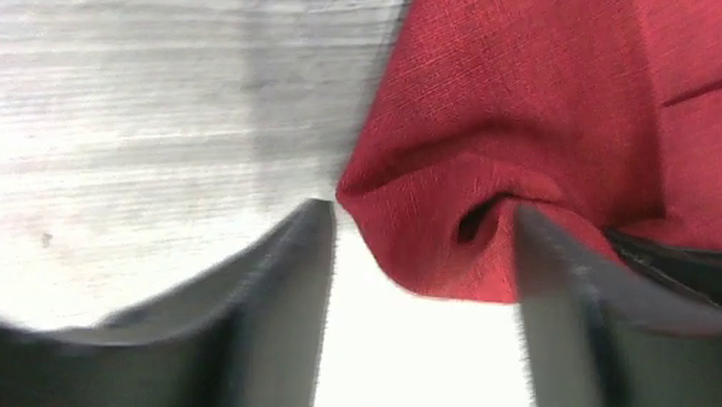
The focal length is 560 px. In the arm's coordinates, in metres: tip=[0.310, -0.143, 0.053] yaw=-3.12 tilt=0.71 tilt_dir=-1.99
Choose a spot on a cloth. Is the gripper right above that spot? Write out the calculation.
Cloth: at (643, 43)
Spot straight below the gripper: (390, 186)
Error right in the picture ≈ 0.099 m
Error up in the picture ≈ 0.042 m
Picture right, in the arm's axes = (cos(yaw), sin(yaw)) = (cos(-3.12), sin(-3.12)) = (-1.000, -0.022)
Picture up, in the arm's axes = (-sin(yaw), cos(yaw)) = (0.022, -1.000)
Move = error right * picture right + error up * picture up = 0.099 * (-1.000, -0.022) + 0.042 * (0.022, -1.000) = (-0.098, -0.044) m
Goal = tip + move = (0.310, -0.143) + (-0.098, -0.044) = (0.212, -0.187) m
Length of the move = sqrt((-0.098)^2 + (-0.044)^2) = 0.107 m
Lined up (within 0.02 m)? 0.107 >= 0.02, so no
